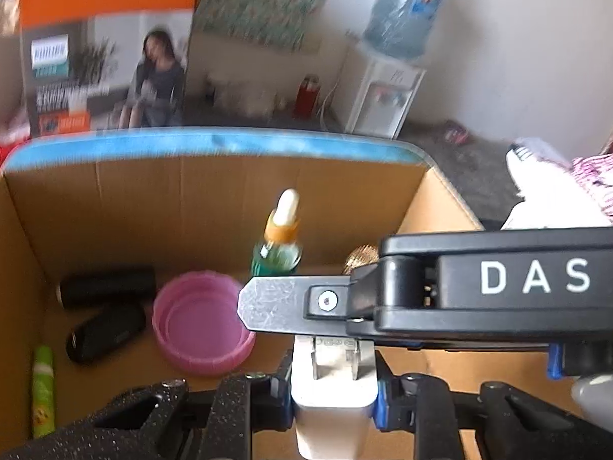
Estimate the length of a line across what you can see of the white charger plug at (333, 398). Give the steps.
Actual size ≈ 2.5 cm
Endpoints: (292, 397), (375, 400)
Size in the image = √((375 − 292)² + (400 − 397)²) = 83 px
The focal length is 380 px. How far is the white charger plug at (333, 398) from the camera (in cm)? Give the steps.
Depth = focal length × actual size ÷ size in the image = 380 × 2.5 ÷ 83 = 11.4 cm
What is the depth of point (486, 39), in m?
1.534
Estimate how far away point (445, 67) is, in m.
1.636
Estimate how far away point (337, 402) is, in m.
0.108
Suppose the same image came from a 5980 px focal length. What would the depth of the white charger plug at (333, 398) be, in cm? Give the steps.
Depth = focal length × actual size ÷ size in the image = 5980 × 2.5 ÷ 83 = 180.1 cm
